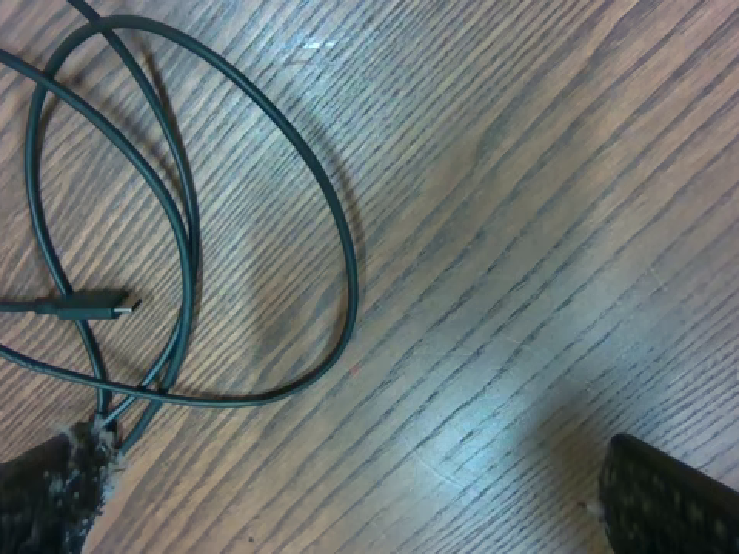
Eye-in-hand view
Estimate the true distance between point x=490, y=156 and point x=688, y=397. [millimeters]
120
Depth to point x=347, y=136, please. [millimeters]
172
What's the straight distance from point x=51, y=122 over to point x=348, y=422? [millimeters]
156
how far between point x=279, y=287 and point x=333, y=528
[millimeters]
107
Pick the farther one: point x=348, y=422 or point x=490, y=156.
point x=348, y=422
